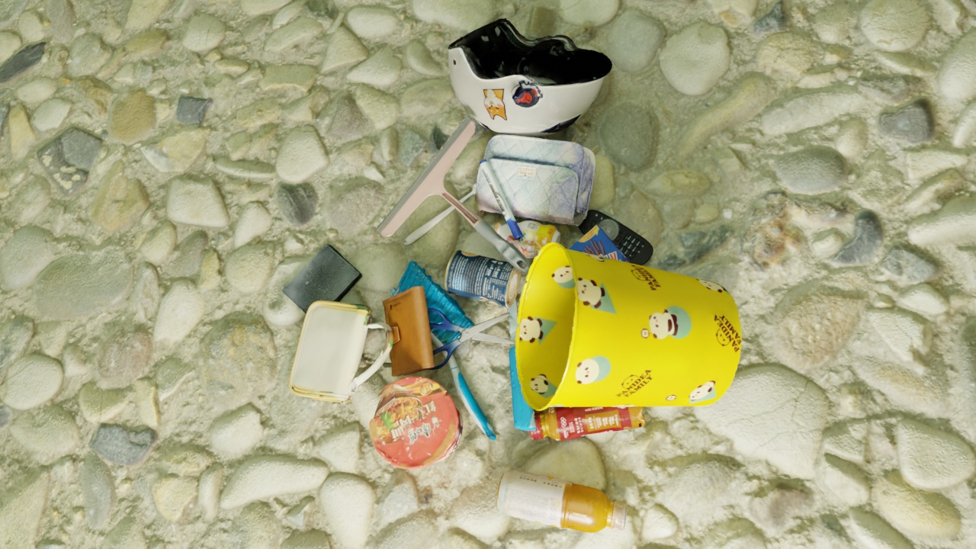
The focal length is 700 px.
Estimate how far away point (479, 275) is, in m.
1.121
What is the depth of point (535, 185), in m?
1.131
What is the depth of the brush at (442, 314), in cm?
115.3
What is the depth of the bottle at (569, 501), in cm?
103.7
